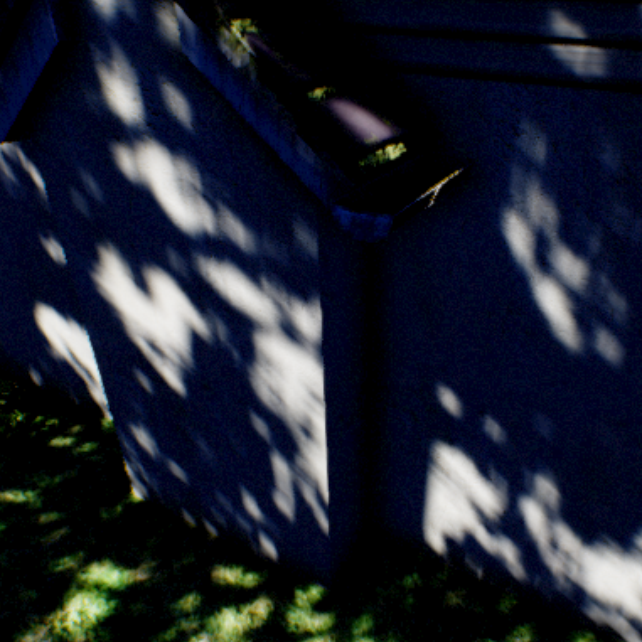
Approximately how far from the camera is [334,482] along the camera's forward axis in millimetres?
3585

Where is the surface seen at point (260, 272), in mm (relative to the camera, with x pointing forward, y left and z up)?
(2957, 304, 264)

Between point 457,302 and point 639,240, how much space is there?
1027 mm

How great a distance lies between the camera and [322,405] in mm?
3174

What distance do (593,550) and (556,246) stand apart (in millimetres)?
2091

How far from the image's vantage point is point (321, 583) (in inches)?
161

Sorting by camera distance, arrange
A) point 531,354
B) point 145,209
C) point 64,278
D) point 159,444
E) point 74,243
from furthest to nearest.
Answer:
point 64,278, point 159,444, point 74,243, point 145,209, point 531,354

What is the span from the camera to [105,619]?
405 cm

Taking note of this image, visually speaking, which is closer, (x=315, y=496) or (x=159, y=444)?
(x=315, y=496)

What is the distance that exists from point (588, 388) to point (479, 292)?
0.81 meters

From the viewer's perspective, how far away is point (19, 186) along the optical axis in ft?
16.0

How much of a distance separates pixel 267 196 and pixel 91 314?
1954 mm

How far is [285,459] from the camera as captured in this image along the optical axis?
361cm

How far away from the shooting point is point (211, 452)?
4042 mm

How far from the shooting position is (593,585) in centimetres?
345

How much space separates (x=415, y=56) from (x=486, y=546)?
329 cm

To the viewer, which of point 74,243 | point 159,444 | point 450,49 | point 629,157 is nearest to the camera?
point 629,157

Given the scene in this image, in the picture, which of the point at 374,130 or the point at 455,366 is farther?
the point at 455,366

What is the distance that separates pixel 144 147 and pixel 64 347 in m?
3.36

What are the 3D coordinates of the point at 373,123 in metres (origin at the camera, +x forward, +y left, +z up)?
(2.33, -0.24, 0.86)

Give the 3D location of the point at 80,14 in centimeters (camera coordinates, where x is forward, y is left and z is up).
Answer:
(282, 116, 151)

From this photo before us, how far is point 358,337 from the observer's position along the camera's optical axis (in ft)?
10.9

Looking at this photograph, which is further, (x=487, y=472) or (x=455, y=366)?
(x=487, y=472)
